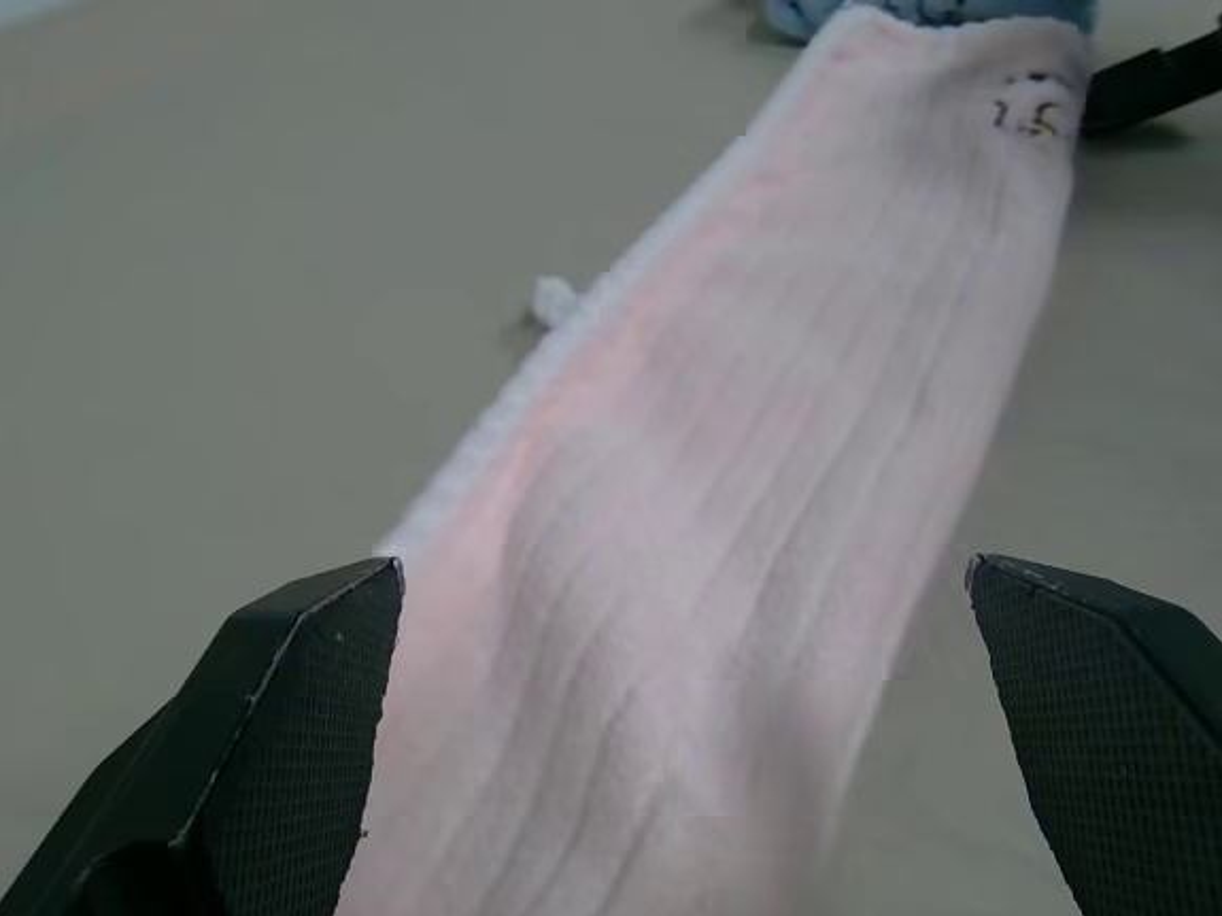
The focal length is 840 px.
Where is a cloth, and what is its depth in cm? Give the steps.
Position in the image: (781, 489)
Edge pixels: (467, 434), (915, 614)
Size in pixels = sqrt((915 - 467)^2 + (614 - 434)^2) = 483 px
Physical size ≈ 11.3 cm
Depth = focal length * physical size / size in pixels = 840 * 11.3 / 483 = 19.7 cm
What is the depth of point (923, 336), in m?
0.236
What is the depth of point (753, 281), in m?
0.253
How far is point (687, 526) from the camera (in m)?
0.185
